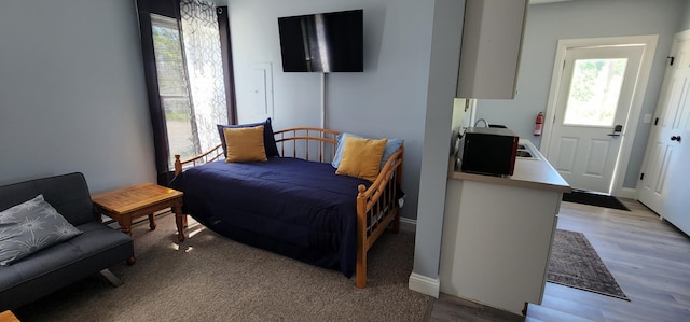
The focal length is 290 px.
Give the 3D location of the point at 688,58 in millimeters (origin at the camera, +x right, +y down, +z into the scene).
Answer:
(3675, -1096, 3156)

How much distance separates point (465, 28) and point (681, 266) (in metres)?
2.73

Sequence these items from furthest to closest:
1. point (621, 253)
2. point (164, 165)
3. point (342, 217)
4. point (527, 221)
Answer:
1. point (164, 165)
2. point (621, 253)
3. point (342, 217)
4. point (527, 221)

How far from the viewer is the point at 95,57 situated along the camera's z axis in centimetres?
258

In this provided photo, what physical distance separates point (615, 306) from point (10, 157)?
4376 millimetres

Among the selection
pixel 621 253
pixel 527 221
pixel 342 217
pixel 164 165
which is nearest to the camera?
pixel 527 221

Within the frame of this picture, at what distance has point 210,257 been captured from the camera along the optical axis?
2.43 meters

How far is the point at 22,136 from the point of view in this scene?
7.30 ft

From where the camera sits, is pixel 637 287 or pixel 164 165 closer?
pixel 637 287

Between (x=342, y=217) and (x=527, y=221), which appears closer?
(x=527, y=221)

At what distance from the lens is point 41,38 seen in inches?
88.7

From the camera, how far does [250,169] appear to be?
2.80 metres

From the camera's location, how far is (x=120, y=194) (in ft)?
8.42

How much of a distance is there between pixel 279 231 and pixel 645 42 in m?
4.76

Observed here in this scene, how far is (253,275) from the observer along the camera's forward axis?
86.9 inches

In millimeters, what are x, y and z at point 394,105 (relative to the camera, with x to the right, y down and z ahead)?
(482, -551, 2900)

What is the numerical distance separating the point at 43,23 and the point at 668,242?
18.7 ft

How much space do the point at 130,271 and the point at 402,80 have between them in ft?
9.04

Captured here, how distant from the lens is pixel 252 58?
3.57 meters

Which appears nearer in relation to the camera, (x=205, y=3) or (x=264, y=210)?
(x=264, y=210)

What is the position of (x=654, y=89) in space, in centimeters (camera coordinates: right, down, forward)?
(380, -87, 361)

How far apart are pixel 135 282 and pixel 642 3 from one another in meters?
5.86

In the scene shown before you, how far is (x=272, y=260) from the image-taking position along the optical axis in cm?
242
